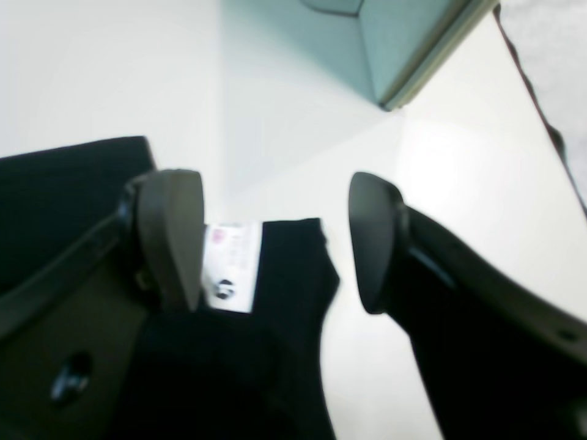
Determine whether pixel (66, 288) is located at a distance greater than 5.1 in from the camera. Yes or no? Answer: no
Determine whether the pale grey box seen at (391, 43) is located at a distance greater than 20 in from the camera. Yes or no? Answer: no
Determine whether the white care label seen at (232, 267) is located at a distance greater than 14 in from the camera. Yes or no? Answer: no
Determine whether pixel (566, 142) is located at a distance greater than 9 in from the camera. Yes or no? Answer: yes
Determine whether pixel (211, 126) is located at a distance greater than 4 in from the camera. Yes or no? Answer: yes
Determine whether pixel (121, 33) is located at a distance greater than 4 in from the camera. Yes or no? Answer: yes
